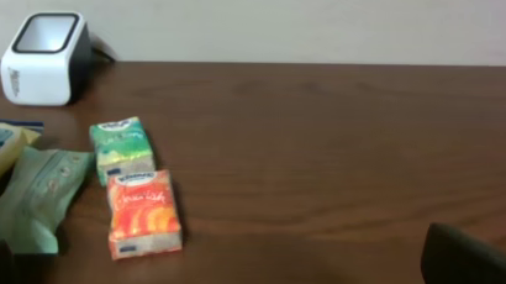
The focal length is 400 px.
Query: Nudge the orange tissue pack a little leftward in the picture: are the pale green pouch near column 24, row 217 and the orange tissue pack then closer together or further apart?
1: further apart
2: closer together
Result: 2: closer together
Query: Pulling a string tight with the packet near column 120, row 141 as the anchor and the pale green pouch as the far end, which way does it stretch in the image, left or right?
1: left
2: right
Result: 1: left
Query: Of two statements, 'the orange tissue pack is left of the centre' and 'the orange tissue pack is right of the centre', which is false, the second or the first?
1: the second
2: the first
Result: 1: the second
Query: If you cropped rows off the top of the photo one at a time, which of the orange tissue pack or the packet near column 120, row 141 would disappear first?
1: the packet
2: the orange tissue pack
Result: 1: the packet
